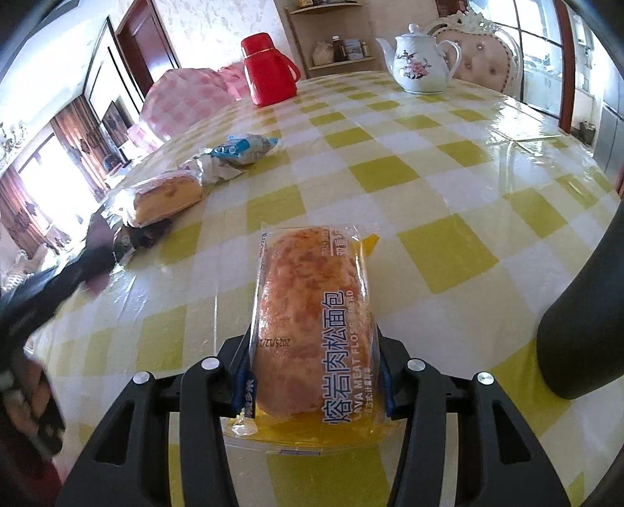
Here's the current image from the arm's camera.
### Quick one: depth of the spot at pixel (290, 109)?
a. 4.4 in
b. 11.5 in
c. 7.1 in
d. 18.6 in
d

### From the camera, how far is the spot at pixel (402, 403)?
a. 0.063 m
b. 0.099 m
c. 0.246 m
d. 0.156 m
a

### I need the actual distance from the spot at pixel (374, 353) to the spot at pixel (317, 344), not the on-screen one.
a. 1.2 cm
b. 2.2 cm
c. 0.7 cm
b

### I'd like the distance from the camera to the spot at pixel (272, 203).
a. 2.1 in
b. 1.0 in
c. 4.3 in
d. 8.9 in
d

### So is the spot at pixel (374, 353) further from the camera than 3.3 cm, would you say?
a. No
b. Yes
b

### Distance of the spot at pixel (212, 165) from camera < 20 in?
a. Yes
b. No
a

